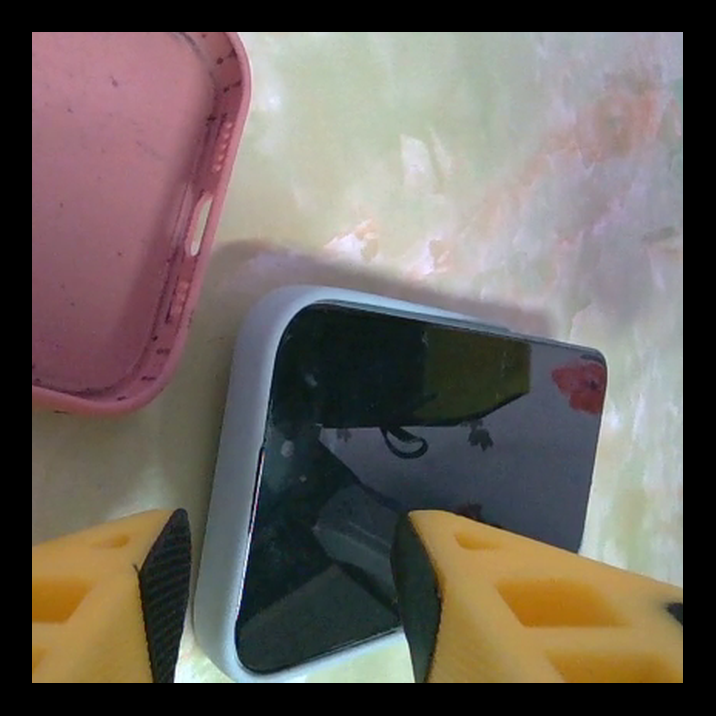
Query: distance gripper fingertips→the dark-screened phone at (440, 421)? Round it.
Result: 6 centimetres
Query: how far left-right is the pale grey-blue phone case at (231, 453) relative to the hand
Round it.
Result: 1 centimetre left
